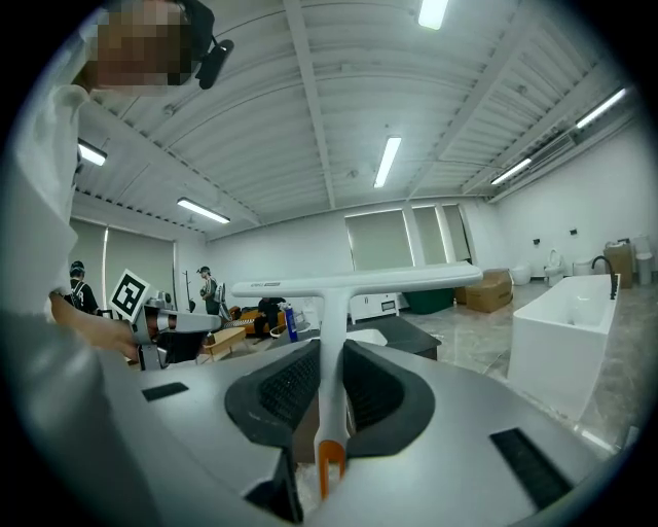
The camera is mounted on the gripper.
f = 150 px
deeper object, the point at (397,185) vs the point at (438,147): the point at (397,185)
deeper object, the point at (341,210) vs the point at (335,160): the point at (341,210)
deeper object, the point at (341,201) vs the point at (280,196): the point at (341,201)
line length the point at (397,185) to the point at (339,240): 1.88 meters
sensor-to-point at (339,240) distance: 3.74 meters
